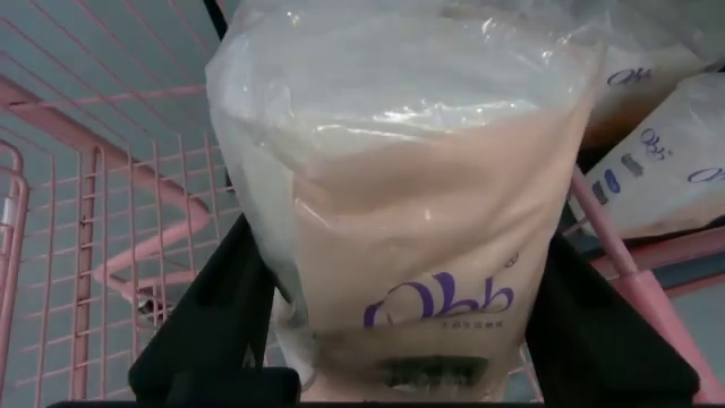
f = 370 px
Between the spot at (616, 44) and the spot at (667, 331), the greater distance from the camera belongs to the spot at (616, 44).
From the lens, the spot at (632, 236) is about 37.2 cm away.
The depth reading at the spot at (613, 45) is 30.2 cm.
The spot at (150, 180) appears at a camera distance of 42.1 cm.
